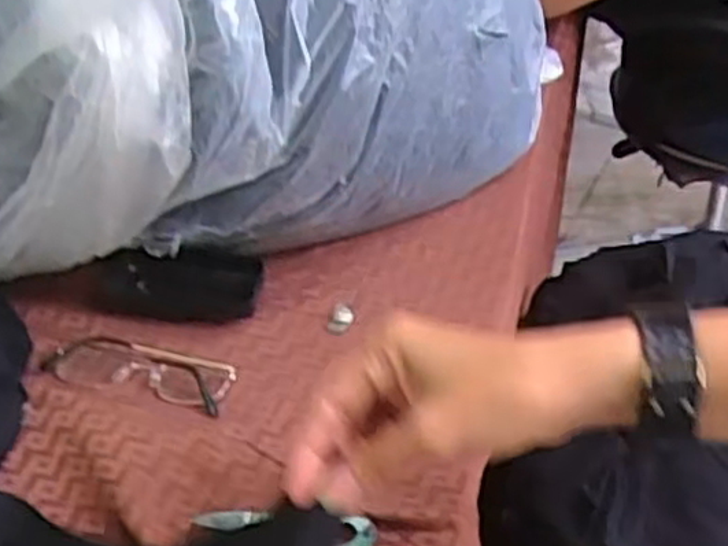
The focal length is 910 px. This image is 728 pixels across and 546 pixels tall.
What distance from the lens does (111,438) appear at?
0.553 m

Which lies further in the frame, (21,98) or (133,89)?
(21,98)

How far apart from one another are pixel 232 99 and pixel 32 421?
0.803 feet

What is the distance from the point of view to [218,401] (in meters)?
0.594

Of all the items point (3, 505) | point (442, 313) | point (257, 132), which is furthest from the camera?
point (442, 313)

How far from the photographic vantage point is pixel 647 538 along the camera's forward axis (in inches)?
22.53

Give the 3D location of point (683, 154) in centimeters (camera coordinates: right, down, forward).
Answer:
(37.0, -13.8, 104.1)

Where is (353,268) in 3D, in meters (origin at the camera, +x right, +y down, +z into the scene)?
(-0.008, -0.004, 0.687)

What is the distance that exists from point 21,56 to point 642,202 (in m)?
1.265

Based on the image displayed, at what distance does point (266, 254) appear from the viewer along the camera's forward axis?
27.03 inches

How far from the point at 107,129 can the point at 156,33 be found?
6.1cm

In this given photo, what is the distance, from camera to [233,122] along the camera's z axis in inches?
20.77

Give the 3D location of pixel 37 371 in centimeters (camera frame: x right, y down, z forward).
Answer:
(-21.7, 6.6, 62.0)

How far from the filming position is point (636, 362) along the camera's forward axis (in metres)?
0.377

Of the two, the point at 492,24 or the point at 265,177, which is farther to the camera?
the point at 492,24

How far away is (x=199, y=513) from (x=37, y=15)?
0.288 m

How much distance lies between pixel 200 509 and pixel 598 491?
259 millimetres

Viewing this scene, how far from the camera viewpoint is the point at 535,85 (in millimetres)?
755

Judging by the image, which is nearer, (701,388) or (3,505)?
(701,388)

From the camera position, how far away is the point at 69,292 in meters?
0.667

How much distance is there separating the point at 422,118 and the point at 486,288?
130mm

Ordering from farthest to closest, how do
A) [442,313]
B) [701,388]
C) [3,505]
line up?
[442,313] → [3,505] → [701,388]

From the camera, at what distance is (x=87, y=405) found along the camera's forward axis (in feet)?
1.912
